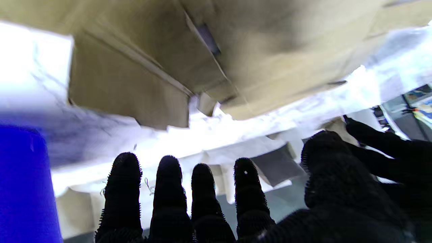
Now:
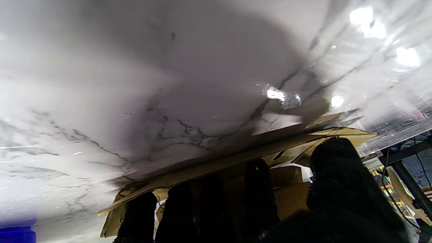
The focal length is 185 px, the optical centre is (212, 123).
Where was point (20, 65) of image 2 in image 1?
out of view
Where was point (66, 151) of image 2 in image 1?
out of view
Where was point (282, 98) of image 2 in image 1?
out of view
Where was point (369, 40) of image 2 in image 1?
out of view
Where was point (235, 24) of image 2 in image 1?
out of view
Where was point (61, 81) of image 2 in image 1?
out of view
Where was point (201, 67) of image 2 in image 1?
out of view
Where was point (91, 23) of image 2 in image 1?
out of view
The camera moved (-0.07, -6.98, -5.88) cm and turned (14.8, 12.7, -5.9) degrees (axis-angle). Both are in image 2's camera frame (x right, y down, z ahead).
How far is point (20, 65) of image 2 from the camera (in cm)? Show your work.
In image 1: out of view, so can't triangulate
Depth ≈ 3.8 cm
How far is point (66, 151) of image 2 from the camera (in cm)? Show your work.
In image 1: out of view, so can't triangulate
Depth ≈ 7.0 cm
